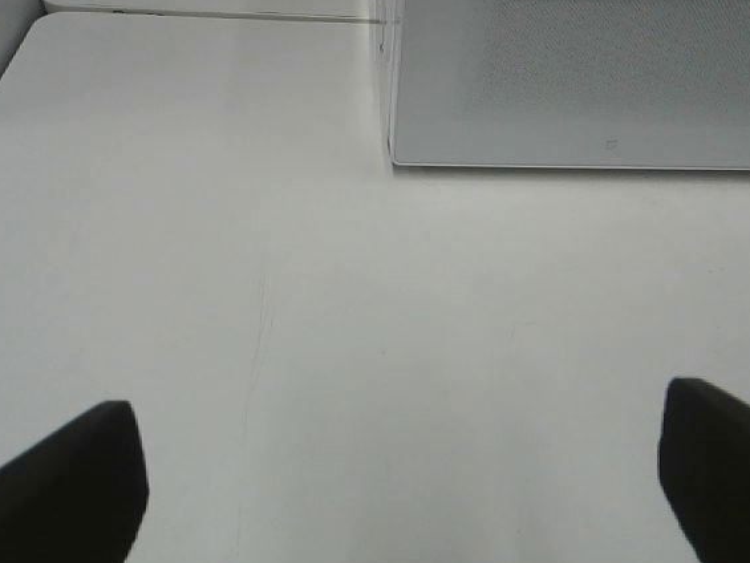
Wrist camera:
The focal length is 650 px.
Does the robot need to move its hand up or down, as its camera sees things, to point at the microwave at [608, 79]? Up.
Looking at the gripper, is the microwave at [608, 79] off to its left or its right? Right.
Is the microwave at [608, 79] beyond where the jaws end up after a 59 cm advance along their pointing direction? No.
